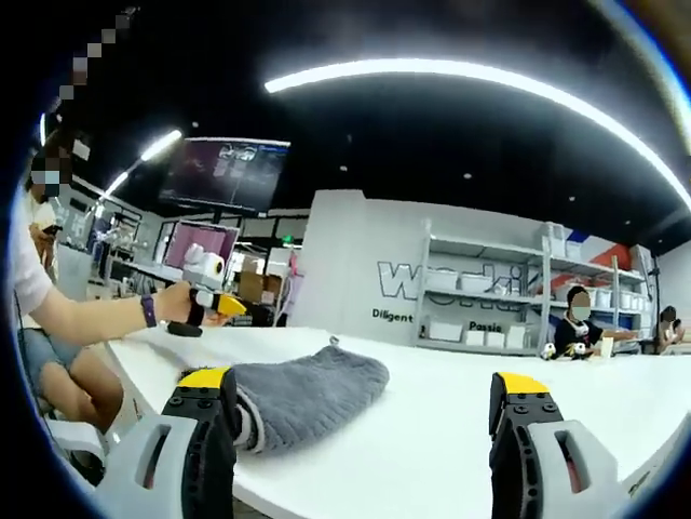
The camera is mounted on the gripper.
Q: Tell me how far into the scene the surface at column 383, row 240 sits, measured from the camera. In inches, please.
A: 120.0 in.
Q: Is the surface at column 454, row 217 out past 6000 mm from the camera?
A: No.
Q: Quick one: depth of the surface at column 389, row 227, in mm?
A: 3079 mm.
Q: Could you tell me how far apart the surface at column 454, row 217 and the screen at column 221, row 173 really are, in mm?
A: 2953 mm.
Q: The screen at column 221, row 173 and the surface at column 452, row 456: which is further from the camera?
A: The screen at column 221, row 173.
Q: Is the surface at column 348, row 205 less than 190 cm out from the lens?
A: No.
